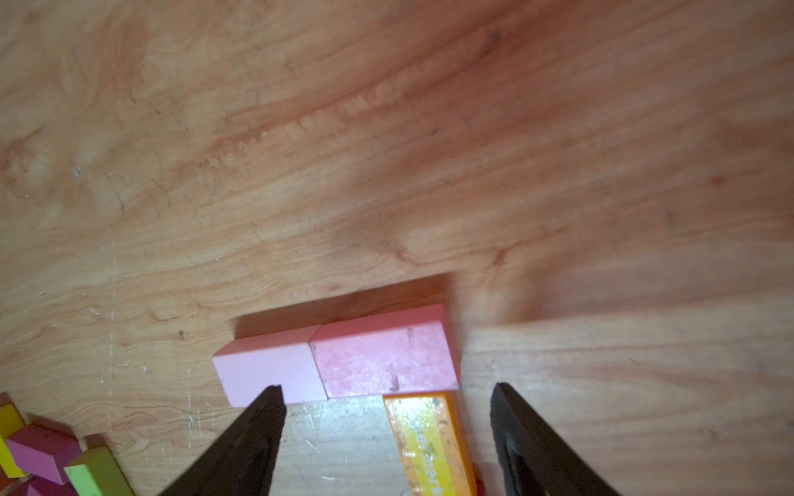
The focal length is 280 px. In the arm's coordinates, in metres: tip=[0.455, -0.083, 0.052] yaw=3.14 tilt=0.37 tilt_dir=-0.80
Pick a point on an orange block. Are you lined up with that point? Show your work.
Orange block: at (429, 442)
Spot straight below the gripper: (403, 366)
Offset right in the image ≈ 0.011 m
Offset up in the image ≈ -0.034 m
Image right, in the arm's axes = (cos(yaw), sin(yaw)) = (cos(3.14), sin(3.14)) = (-1.000, 0.002)
Image up, in the arm's axes = (-sin(yaw), cos(yaw)) = (-0.002, -1.000)
Move = offset right * image right + offset up * image up = 0.011 * (-1.000, 0.002) + (-0.034) * (-0.002, -1.000) = (-0.011, 0.034) m
Goal = tip + move = (0.455, -0.083) + (-0.011, 0.034) = (0.444, -0.049) m
Length of the move = sqrt((-0.011)^2 + 0.034^2) = 0.036 m
Lined up (within 0.02 m)? 0.036 >= 0.02, so no
